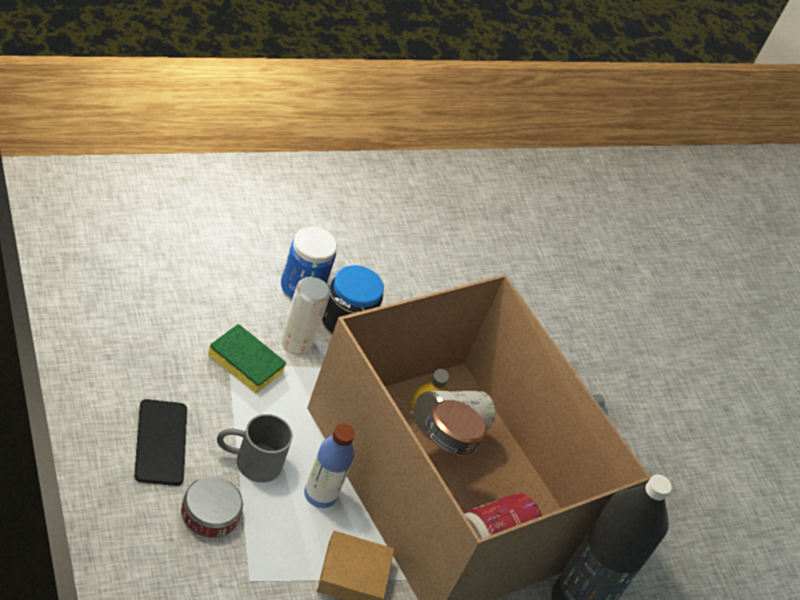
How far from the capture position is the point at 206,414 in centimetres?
213.4

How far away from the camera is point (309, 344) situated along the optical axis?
2246 millimetres

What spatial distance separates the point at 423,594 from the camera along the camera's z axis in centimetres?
199.8

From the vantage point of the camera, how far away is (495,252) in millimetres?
2535

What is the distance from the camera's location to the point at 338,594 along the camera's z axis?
1974 millimetres

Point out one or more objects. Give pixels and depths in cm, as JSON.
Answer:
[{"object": "can", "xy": [455, 427], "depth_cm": 200.7}]

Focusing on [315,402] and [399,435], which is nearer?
[399,435]

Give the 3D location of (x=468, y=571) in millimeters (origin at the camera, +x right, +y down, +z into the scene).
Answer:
(92, 366, 1900)

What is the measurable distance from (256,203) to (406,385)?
445mm

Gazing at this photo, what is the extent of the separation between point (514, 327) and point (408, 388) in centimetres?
20.8

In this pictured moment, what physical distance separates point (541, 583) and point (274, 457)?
44.0 cm

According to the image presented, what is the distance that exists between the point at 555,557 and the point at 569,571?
0.03 meters

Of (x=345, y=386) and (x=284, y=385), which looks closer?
(x=345, y=386)

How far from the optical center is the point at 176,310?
7.392 feet

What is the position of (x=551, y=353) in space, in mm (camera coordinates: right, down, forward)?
(228, 80, 2117)

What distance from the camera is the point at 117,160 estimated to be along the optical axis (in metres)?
2.44

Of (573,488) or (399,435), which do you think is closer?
(399,435)

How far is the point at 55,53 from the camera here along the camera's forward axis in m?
3.73
